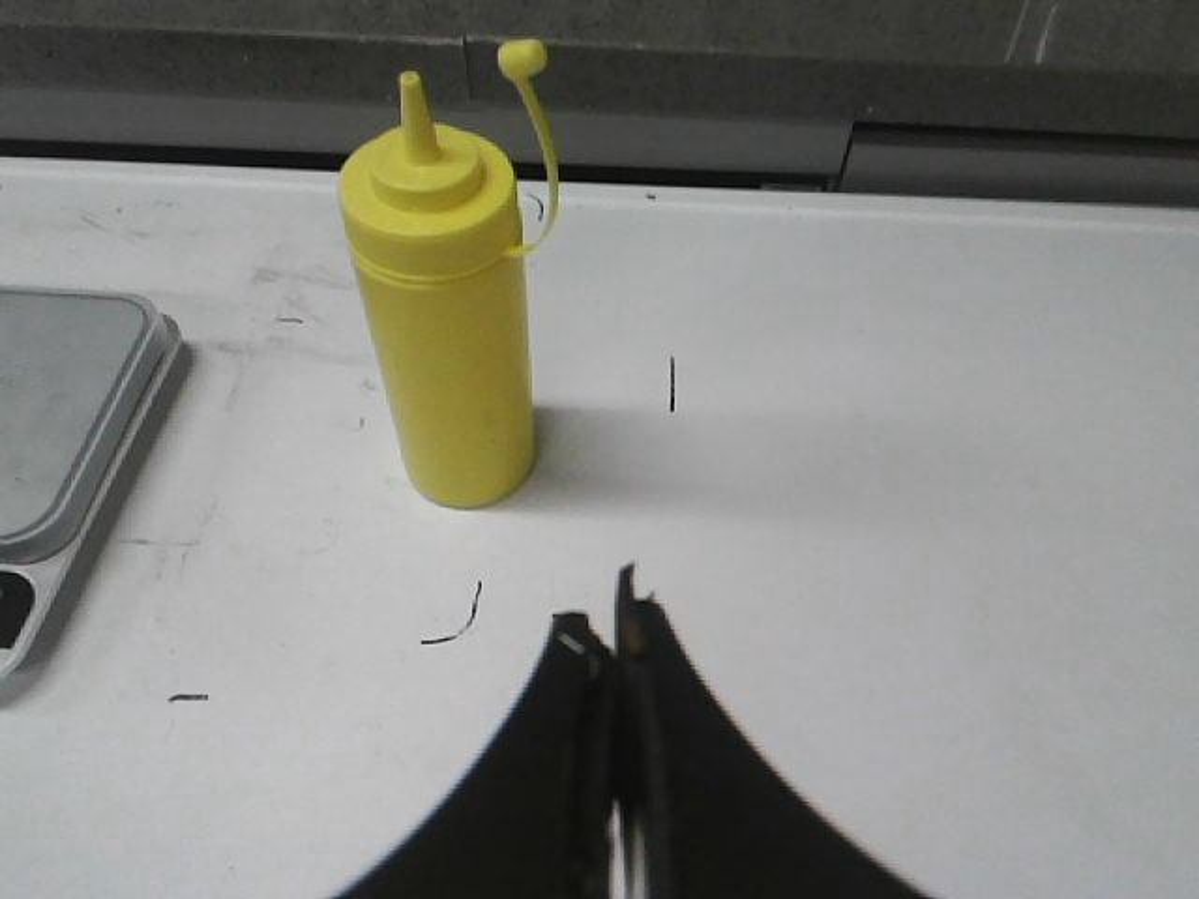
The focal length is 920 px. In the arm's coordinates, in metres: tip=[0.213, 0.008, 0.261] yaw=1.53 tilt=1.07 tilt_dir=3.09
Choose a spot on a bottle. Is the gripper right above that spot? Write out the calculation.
Bottle: pixel (431, 214)
Going straight down, the gripper lands: below the image
Offset right in the image ≈ -0.055 m
Offset up in the image ≈ 0.199 m
Image right, in the arm's axes = (cos(yaw), sin(yaw)) = (cos(1.53), sin(1.53)) = (0.041, 0.999)
Image up, in the arm's axes = (-sin(yaw), cos(yaw)) = (-0.999, 0.041)
Move = offset right × image right + offset up × image up = -0.055 × (0.041, 0.999) + 0.199 × (-0.999, 0.041) = (-0.201, -0.047) m
Goal = tip + move = (0.213, 0.008) + (-0.201, -0.047) = (0.012, -0.039) m
Length of the move = √((-0.201)² + (-0.047)²) = 0.206 m
Lined up (within 0.02 m)? 0.206 ≥ 0.02, so no
